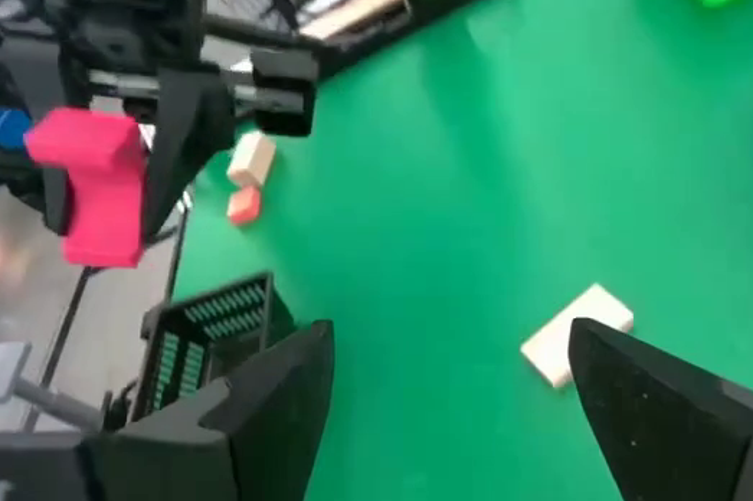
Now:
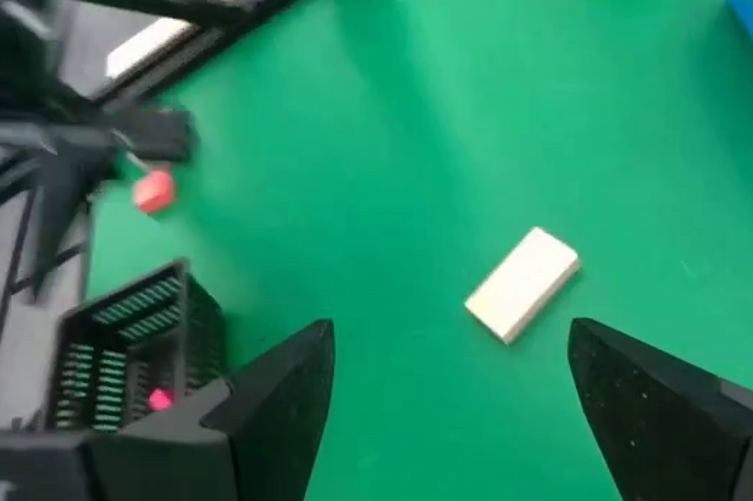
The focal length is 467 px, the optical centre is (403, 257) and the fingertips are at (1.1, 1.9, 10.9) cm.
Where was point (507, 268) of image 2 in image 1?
[564, 318]
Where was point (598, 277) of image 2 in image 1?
[650, 338]
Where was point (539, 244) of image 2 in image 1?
[596, 300]
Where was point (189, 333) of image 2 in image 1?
[266, 339]
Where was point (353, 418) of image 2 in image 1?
[403, 439]
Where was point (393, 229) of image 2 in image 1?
[459, 269]
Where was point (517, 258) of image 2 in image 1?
[575, 310]
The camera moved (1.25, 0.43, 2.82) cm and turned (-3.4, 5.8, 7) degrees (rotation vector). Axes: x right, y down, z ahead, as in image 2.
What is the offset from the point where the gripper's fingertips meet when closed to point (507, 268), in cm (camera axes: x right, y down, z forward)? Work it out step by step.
In image 1: (564, 318)
Lens distortion: small
With the camera's turn undone = (564, 318) rotated by (3.4, -5.8, -7) degrees = (516, 272)
Disparity in x = 516 − 507 = 9 px, too small to triangulate
Depth by eye ≈ 25.9 cm
Right of the camera = (x − centre x) × depth / focal length = (507 − 403) × 25.9 / 467 = 5.8 cm
Down from the camera = (y − centre y) × depth / focal length = (268 − 257) × 25.9 / 467 = 0.6 cm
From the fingertips = (right, down, depth) − fingertips = (5.8, 0.6, 25.9) − (1.1, 1.9, 10.9) = (4.7, -1.3, 15.0) cm
Would the fingertips close on that exact spot? no
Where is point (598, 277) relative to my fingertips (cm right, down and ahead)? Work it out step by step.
In image 1: (650, 338)
Lens distortion: small
With the camera's turn undone = (650, 338) rotated by (3.4, -5.8, -7) degrees = (597, 280)
Disparity in y = 280 − 277 = 3 px, too small to triangulate
Depth by eye ≈ 25.1 cm
Right of the camera = (x − centre x) × depth / focal length = (598 − 403) × 25.1 / 467 = 10.5 cm
Down from the camera = (y − centre y) × depth / focal length = (277 − 257) × 25.1 / 467 = 1.1 cm
From the fingertips = (right, down, depth) − fingertips = (10.5, 1.1, 25.1) − (1.1, 1.9, 10.9) = (9.4, -0.8, 14.2) cm
Would the fingertips close on that exact spot? no
